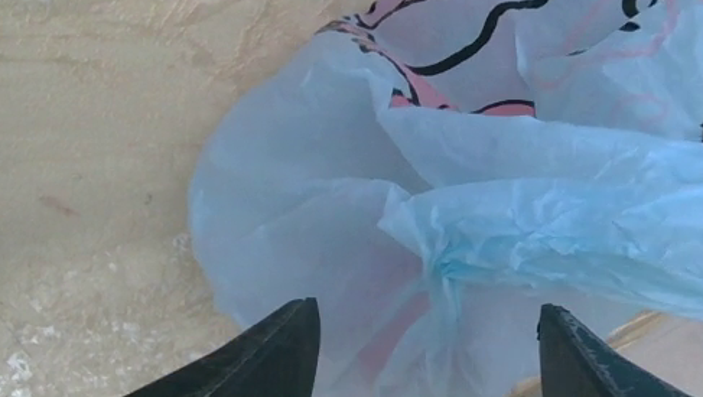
(1) From this vantage point, how far off is the surface at 20,220? Answer in a sentence.
Solution: I'd estimate 29.4 centimeters.
(2) Could you work out the distance between the surface at 204,270 and the surface at 25,321? Answer in a sentence.
Solution: It's about 8.0 centimeters.
(3) the depth at the surface at 111,341? Tell me briefly.
Solution: 29.5 centimeters from the camera.
(4) Tell me the distance from the viewpoint to the surface at 197,108. Tell me briefly.
Solution: Around 31.5 centimeters.
(5) Where along the depth axis is the surface at 26,236, counting from the camera? Answer in a sentence.
Solution: I'd estimate 29.4 centimeters.
